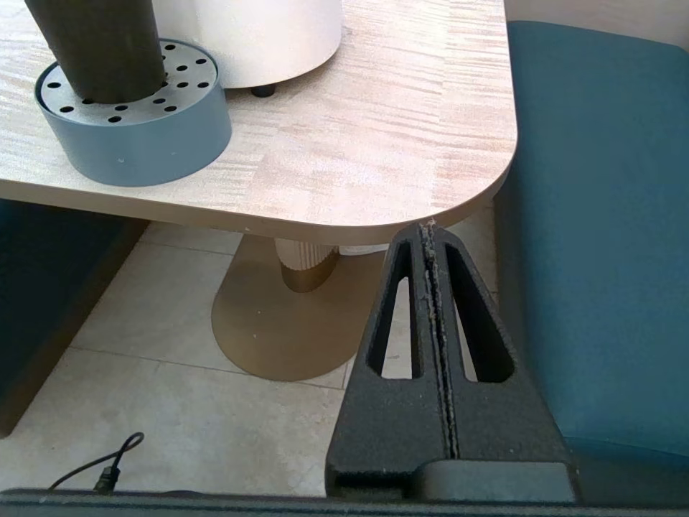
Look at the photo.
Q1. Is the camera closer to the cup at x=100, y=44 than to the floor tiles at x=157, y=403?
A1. yes

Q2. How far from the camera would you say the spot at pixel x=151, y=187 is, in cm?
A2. 33.5 cm

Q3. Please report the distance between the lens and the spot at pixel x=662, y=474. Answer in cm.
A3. 54.2 cm

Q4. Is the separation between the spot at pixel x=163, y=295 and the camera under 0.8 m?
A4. no

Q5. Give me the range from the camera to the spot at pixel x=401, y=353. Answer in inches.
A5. 43.0 in

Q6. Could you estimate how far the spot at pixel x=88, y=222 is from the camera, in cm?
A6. 105.8 cm

